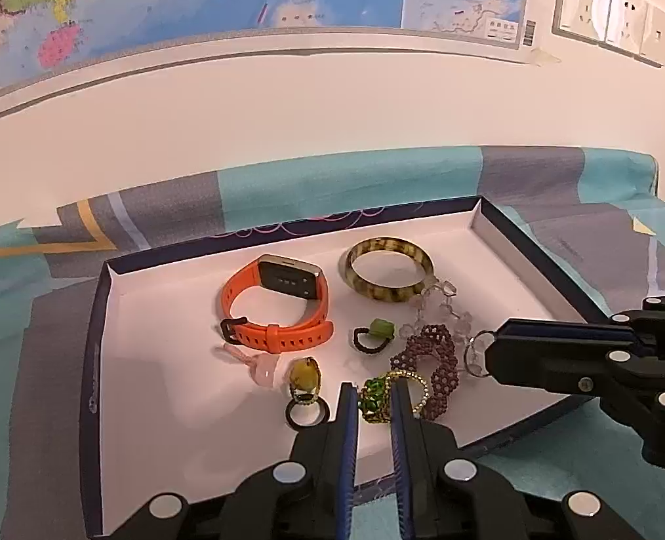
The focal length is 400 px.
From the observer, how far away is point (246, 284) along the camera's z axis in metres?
0.262

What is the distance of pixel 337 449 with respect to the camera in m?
0.087

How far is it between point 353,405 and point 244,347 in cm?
13.4

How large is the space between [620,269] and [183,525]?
370 millimetres

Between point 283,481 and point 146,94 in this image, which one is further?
point 146,94

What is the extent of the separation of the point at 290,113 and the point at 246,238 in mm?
118

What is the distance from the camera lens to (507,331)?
0.442ft

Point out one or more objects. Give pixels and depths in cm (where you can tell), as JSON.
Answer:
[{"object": "bangle", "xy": [390, 268]}, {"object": "white shallow cardboard tray", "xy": [157, 366], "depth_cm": 21.5}, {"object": "beaded bracelet", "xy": [429, 360]}, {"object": "smartwatch", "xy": [278, 309], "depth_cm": 25.3}, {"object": "silver ring", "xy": [475, 355]}, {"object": "box lid", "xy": [157, 327], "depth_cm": 23.8}]

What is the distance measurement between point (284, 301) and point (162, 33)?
21.9 centimetres

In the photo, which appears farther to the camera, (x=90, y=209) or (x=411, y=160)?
(x=411, y=160)

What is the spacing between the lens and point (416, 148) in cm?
36.6

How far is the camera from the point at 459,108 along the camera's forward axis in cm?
35.6

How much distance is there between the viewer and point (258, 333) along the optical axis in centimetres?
21.8

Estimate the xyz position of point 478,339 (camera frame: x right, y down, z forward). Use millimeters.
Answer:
(85, 40, 221)

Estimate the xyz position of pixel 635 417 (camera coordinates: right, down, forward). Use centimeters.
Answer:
(8.0, 3.8, 7.9)

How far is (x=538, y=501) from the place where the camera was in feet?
0.217

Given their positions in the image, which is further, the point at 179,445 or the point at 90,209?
the point at 90,209

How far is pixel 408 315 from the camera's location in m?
0.246
